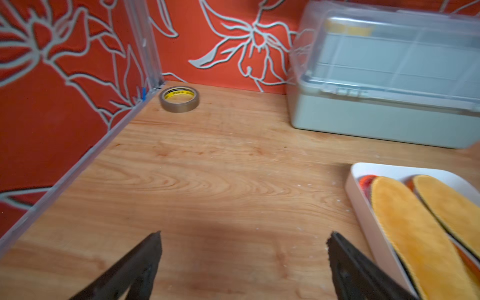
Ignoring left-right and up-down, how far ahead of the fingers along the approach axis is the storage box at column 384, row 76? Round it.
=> ~24 cm
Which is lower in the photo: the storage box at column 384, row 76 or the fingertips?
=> the fingertips
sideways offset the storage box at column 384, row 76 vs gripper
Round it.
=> right: 24 cm
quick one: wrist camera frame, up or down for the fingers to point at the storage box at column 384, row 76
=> up
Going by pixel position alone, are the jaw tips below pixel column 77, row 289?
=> no
